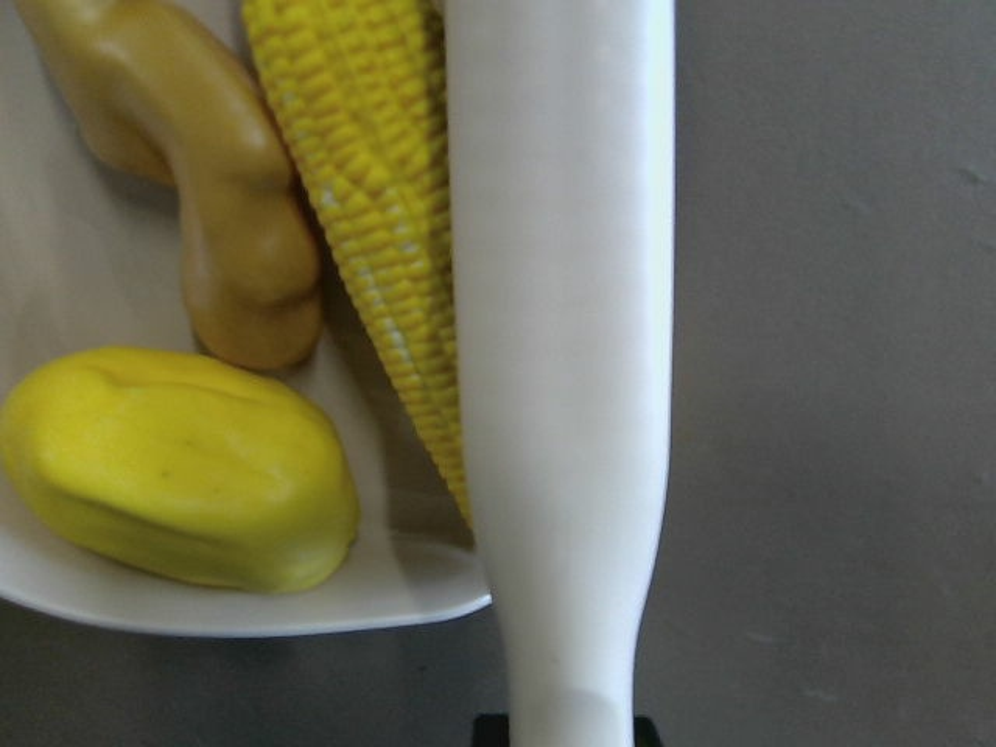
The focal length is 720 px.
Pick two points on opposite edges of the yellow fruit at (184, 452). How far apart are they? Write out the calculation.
Actual size: about 6.2 cm
Edges: (143, 571), (217, 361)
Size in the image = sqrt((217 - 143)^2 + (571 - 361)^2) = 223 px
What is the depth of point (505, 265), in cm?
11.0
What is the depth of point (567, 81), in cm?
10.5
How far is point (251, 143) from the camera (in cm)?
16.0
